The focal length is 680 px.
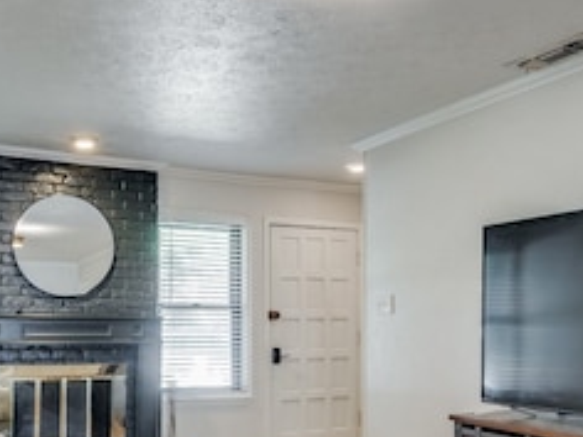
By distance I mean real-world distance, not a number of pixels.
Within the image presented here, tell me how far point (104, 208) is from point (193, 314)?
3.71ft

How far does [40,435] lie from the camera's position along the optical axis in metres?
4.34

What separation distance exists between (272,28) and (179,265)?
9.05ft

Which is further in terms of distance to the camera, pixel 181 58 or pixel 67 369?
pixel 67 369

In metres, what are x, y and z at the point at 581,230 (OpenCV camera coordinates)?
(1.16, 0.08, 2.99)

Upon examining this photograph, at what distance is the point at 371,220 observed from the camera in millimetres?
4745

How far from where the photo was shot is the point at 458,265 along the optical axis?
13.2 feet

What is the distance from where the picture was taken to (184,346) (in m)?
5.29

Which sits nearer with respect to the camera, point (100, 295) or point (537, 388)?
point (537, 388)

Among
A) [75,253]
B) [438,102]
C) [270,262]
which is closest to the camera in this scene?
[438,102]

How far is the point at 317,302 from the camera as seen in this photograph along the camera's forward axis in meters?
5.88

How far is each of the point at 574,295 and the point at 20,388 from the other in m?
3.41

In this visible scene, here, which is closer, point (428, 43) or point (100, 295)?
point (428, 43)

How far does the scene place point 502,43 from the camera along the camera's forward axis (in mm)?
3261

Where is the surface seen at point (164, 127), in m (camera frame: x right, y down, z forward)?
(-0.82, -0.55, 4.28)

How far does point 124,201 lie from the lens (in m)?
5.01

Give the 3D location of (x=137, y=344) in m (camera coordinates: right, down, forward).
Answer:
(-1.15, 0.93, 4.79)

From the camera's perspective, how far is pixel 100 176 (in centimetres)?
495

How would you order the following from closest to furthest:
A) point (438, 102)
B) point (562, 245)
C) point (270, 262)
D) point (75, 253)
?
point (562, 245), point (438, 102), point (75, 253), point (270, 262)

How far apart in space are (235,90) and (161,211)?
1841 millimetres

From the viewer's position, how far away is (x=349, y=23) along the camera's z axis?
2984 millimetres

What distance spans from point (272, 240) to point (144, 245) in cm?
117

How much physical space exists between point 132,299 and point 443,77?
8.62 ft
